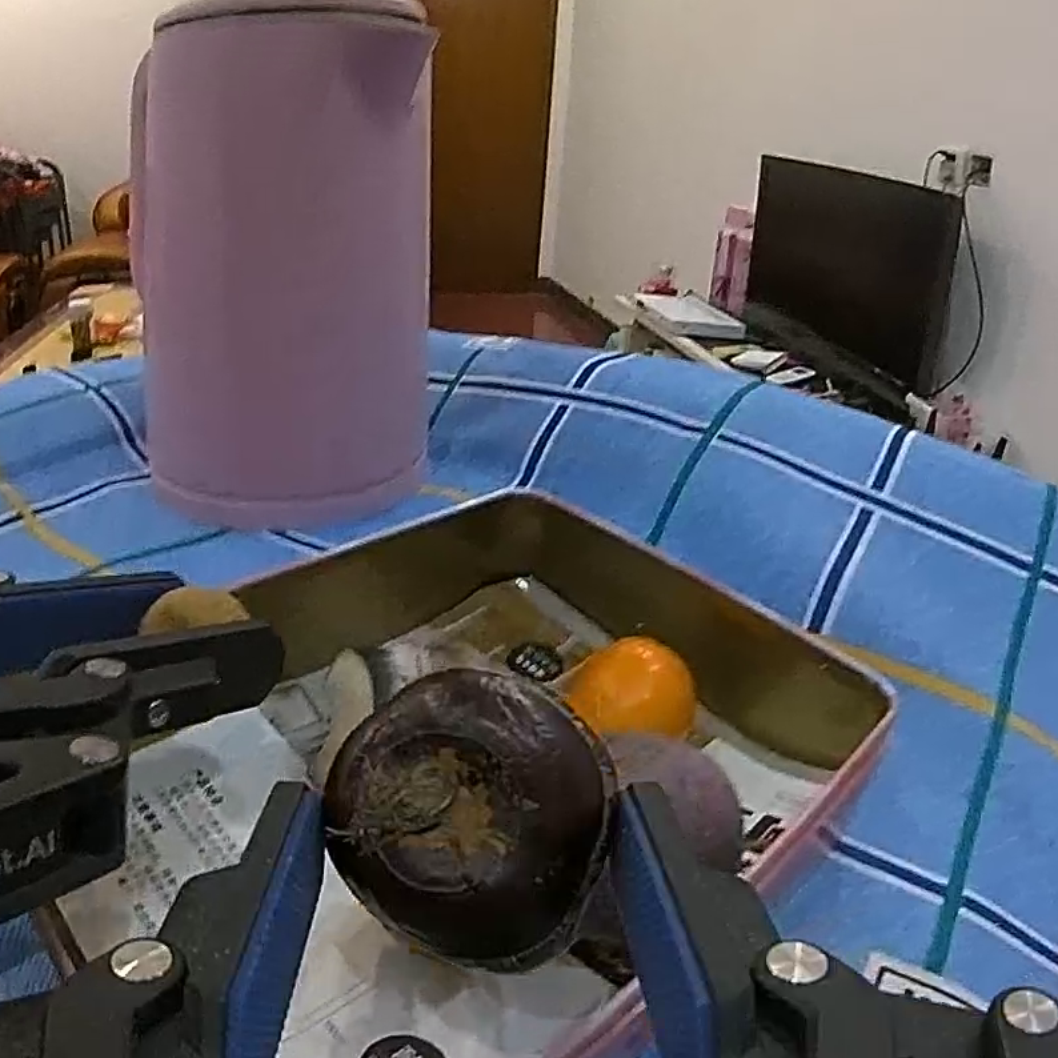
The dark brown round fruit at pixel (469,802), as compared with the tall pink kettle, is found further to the right in the image.
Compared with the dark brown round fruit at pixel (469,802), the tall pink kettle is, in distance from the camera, farther.
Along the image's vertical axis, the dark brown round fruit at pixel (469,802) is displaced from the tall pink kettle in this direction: down.
